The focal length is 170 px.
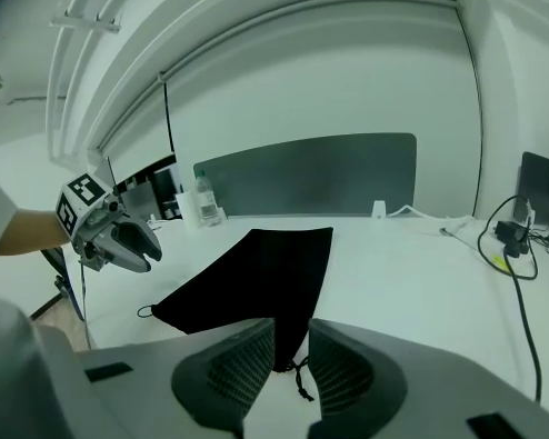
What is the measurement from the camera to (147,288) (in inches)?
12.70

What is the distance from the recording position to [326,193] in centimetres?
51.0

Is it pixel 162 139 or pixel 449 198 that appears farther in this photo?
pixel 162 139

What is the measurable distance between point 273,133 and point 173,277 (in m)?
0.721

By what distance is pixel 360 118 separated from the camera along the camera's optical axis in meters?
0.594

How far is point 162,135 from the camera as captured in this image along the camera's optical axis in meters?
1.109

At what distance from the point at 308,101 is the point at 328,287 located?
757mm

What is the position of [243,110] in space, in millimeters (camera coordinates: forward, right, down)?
(797, -164, -555)

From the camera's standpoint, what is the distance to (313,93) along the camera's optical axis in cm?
63.9

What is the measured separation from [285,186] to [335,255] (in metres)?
0.313

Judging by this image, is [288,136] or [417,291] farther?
[288,136]

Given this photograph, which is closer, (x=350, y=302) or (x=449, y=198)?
(x=350, y=302)

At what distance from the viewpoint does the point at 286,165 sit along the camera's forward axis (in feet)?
1.740

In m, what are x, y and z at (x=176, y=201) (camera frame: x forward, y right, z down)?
(2.199, -1.352, -0.262)

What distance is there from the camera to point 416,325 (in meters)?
0.134

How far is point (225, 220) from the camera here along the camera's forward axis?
699 mm

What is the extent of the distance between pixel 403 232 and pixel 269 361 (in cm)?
42.7

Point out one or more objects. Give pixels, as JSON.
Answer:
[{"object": "knotted cord", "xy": [298, 376]}]
